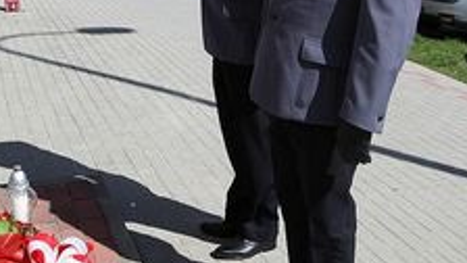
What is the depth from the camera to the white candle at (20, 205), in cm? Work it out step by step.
Edges: (20, 190), (22, 224)
Real span parallel to the image plane ≈ 16.7 cm
Span in pixels = √((22 - 20)² + (224 - 190)²) = 34 px
Focal length ≈ 860 px
Depth = focal length × real span / span in pixels = 860 × 16.7 / 34 = 422.4 cm
